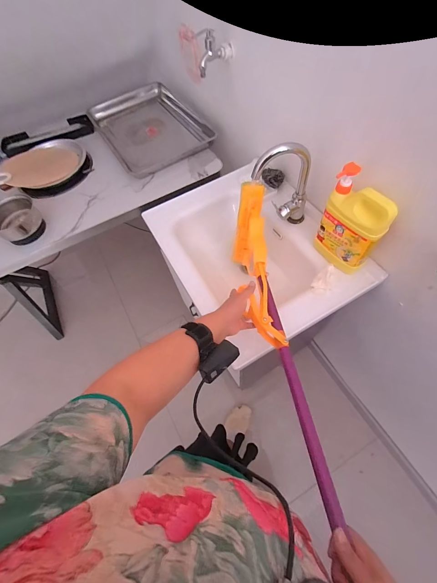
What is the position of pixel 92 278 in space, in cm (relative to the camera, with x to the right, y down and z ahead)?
(-84.4, -8.7, 174.3)

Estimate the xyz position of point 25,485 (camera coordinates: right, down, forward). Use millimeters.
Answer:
(-117, 118, 159)

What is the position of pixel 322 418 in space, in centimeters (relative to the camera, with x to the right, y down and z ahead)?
(50.7, 62.2, 127.7)

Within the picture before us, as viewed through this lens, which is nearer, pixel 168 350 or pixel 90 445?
pixel 90 445

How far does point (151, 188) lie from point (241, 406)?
1.03 metres

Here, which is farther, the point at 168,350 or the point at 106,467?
the point at 168,350

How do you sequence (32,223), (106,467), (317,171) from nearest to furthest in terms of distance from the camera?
1. (106,467)
2. (317,171)
3. (32,223)

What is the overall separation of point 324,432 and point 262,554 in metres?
1.26

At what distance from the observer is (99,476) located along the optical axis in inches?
7.58

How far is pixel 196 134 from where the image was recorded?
1.12m

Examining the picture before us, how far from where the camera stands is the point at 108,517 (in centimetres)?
17.0

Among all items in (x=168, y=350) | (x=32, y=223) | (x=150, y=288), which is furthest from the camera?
(x=150, y=288)

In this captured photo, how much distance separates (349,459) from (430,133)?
4.245ft

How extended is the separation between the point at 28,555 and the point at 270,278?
0.80m

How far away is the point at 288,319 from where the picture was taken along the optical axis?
67.3 cm

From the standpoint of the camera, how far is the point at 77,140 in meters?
1.13

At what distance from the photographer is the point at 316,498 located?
3.906ft

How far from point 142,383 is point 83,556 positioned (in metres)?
0.20

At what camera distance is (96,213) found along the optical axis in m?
0.94

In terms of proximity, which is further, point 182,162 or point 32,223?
point 182,162

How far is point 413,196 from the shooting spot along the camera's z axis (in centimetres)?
59.0

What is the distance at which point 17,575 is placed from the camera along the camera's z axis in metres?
0.12

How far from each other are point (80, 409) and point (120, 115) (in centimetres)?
142.2
